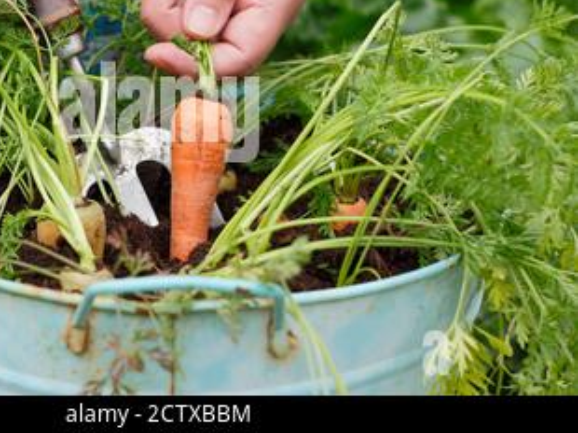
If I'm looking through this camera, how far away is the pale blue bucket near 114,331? 93.8 centimetres
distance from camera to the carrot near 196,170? 108.0 centimetres
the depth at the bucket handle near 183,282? 91.1 centimetres
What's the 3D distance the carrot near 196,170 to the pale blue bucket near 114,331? 17.3 centimetres
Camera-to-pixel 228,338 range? 94.2 centimetres
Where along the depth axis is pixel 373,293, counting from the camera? 96.2 centimetres
